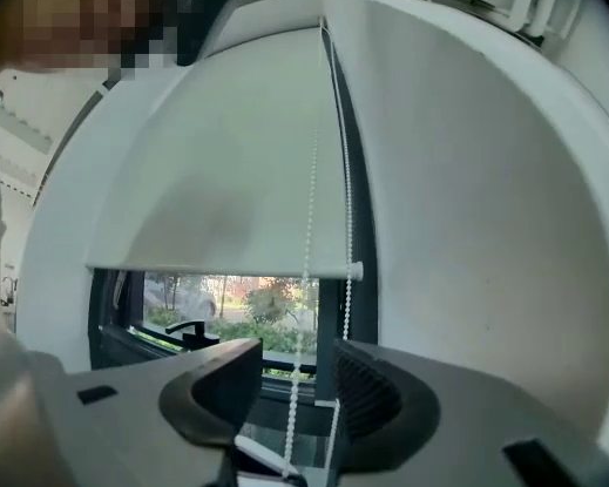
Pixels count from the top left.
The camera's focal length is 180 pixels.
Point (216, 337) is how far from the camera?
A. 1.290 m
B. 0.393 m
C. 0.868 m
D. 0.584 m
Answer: B.
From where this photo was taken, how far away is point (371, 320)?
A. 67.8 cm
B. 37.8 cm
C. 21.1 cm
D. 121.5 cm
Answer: C.
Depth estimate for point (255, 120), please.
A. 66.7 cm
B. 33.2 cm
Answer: B.
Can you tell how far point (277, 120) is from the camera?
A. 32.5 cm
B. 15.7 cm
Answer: A.
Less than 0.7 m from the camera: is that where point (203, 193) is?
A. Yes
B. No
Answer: A.
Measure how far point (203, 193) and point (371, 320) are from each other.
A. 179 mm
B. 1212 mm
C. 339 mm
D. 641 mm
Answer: C.
